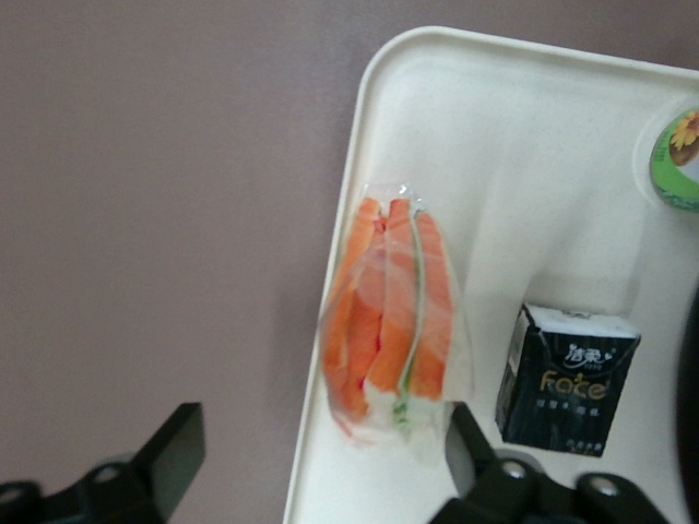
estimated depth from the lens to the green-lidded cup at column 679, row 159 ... 0.19 metres.
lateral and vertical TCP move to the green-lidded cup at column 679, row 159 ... Right 0.15 metres, up 0.09 metres.
